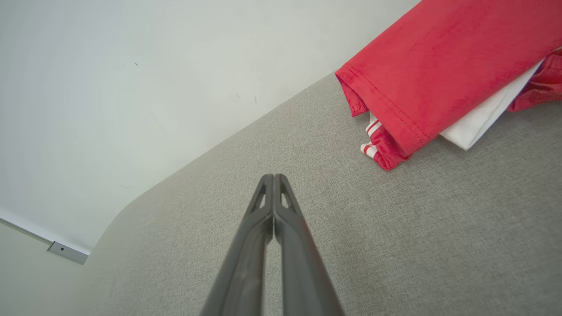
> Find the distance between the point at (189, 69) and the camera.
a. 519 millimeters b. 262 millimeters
a.
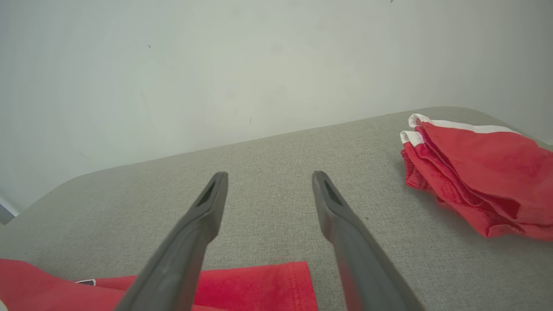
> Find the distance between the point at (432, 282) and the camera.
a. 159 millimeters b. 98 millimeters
a.
